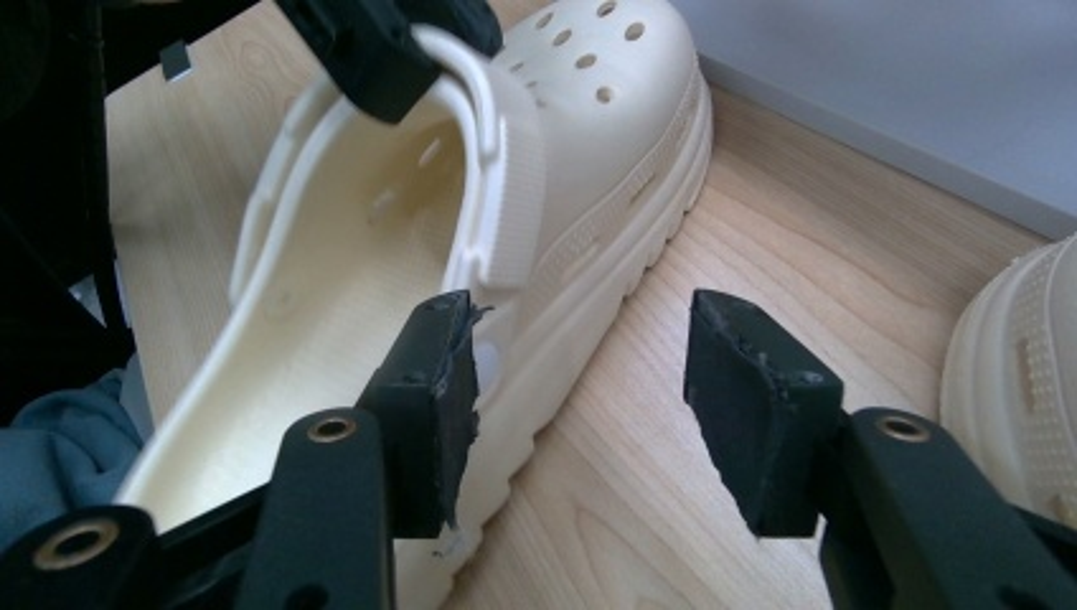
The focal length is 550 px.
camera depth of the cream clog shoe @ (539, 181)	5.6 inches.
